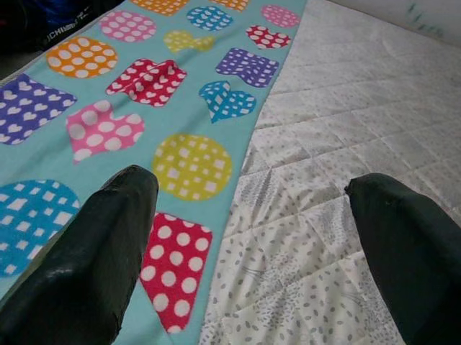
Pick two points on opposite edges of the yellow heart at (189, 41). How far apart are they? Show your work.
Actual span ≈ 12.5 cm
Opposite edges: (164, 41), (213, 41)
Span in the image = 213 − 164 = 49 px
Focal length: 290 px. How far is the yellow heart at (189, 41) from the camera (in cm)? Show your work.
Depth = focal length × actual span ÷ span in the image = 290 × 12.5 ÷ 49 = 74.0 cm
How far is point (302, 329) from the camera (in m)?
0.378
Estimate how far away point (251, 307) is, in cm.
38.4
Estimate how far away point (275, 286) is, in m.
0.407
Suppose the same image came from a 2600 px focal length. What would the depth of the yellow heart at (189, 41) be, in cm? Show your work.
Depth = focal length × actual span ÷ span in the image = 2600 × 12.5 ÷ 49 = 663.3 cm
